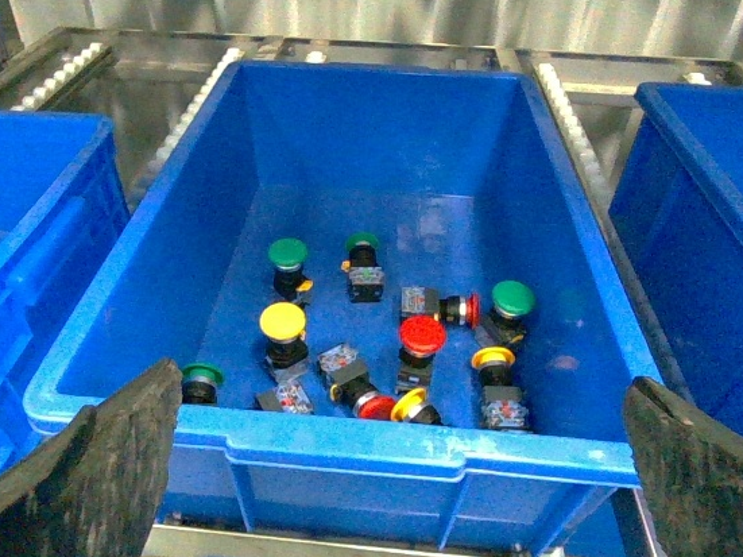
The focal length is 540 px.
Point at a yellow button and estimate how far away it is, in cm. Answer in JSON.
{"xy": [281, 323], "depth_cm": 46.4}
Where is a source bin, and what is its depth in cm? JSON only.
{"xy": [324, 434], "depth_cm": 27.6}
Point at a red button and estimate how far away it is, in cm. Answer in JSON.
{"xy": [422, 336], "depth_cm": 46.0}
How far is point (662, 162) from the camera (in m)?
0.549
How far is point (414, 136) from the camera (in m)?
0.680
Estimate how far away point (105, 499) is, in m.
0.076
